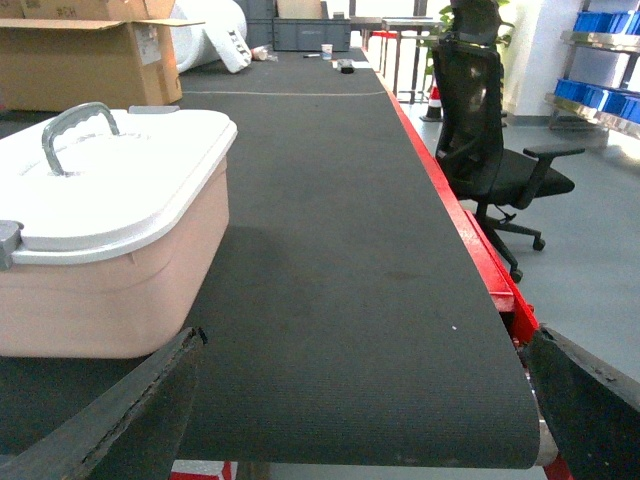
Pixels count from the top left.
The black office chair at <491, 140> — depth? No need to be exact.
Close to 158 cm.
Distance of the box at <109, 290> from the lens? No need to be exact.
30 cm from the camera.
Compute the depth of the spot at pixel <502, 190> in camera coordinates. No need to be exact.
Depth: 168 cm.
